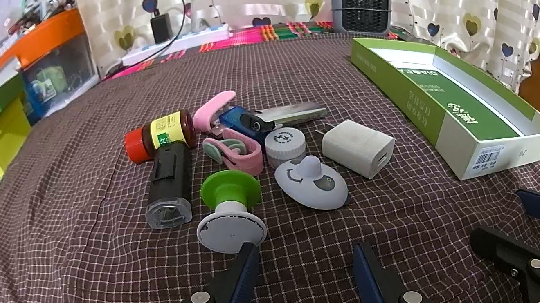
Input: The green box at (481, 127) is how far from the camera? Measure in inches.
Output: 7.8 inches
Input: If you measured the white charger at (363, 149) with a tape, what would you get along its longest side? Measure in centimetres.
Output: 4.5 centimetres
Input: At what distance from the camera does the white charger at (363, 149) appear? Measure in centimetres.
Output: 15.0 centimetres
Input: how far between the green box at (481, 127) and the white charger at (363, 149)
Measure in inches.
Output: 5.8 inches
